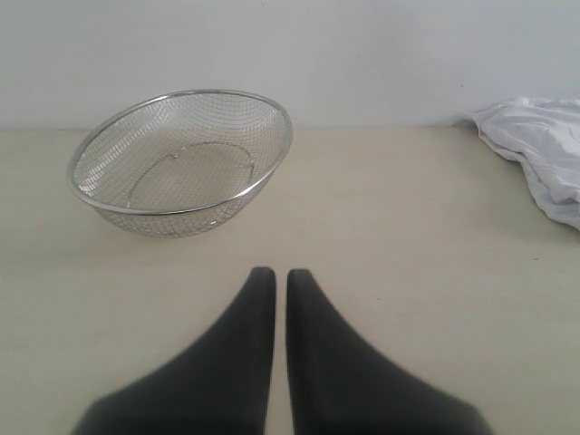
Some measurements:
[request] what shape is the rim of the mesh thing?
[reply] Its rim is rounded, looking like an oval from this angle.
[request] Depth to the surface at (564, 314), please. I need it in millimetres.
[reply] 377 mm
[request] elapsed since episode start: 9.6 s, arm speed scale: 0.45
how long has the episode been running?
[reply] 9.6 s
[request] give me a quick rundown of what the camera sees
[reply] A silver wire mesh basket sits tilted toward the back left of a light wood-look surface, with a crumpled pale cloth at the right edge. A plain whitish wall is behind them. Two dark gripper fingers reach in from the bottom of the frame.
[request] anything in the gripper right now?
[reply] No, the gripper isn't holding or touching anything.
